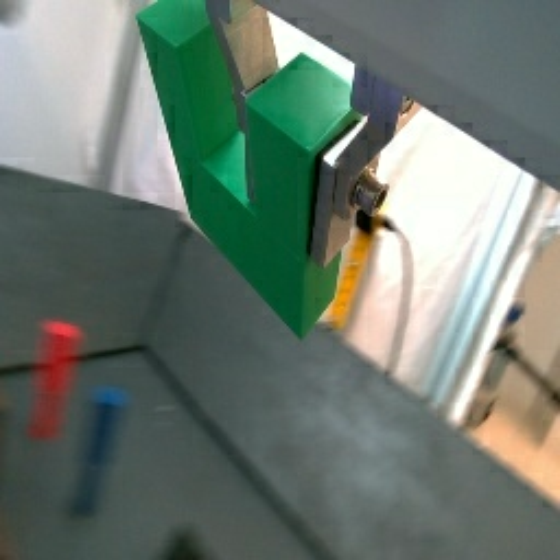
Operator: Using depth, how far is the point at (265,189) from the point at (53,197), in inches?
Robot: 19.1 inches
Operator: How far from the point at (31,136) is the point at (383,285), in inches?
Robot: 31.7 inches
Operator: Does the point at (31,136) lie farther from the camera than the point at (383,285)?
Robot: yep
Operator: At what distance from the camera does the point at (141,370) appear, in inches?
Robot: 21.3 inches
